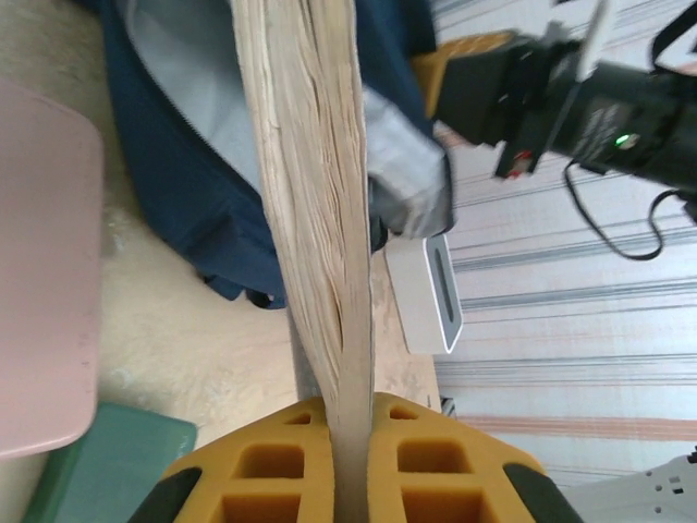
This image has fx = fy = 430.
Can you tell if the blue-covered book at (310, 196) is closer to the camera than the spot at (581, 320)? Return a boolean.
True
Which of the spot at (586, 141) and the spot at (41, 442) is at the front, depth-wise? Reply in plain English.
Closer: the spot at (41, 442)
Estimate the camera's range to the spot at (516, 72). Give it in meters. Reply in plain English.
Roughly 0.242 m from the viewpoint.
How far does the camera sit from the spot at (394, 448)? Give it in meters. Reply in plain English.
0.069 m.
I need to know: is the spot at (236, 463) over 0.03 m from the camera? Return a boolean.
True
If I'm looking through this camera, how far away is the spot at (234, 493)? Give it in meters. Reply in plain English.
Estimated at 0.058 m.
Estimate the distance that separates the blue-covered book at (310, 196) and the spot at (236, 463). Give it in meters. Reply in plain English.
The distance is about 0.044 m.
